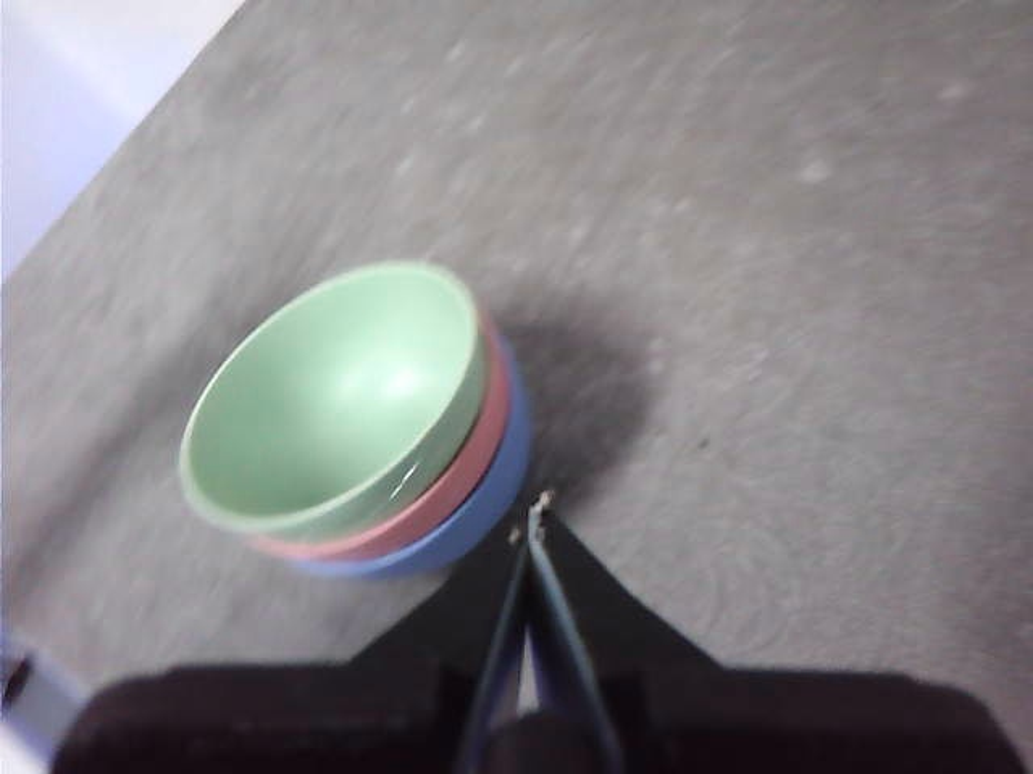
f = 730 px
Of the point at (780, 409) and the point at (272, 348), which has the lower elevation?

point at (780, 409)

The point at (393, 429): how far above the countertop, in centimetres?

2.6

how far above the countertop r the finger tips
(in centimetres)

20.9

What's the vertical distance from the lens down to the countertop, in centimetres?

32.6

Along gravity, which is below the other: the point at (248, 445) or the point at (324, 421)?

point at (324, 421)

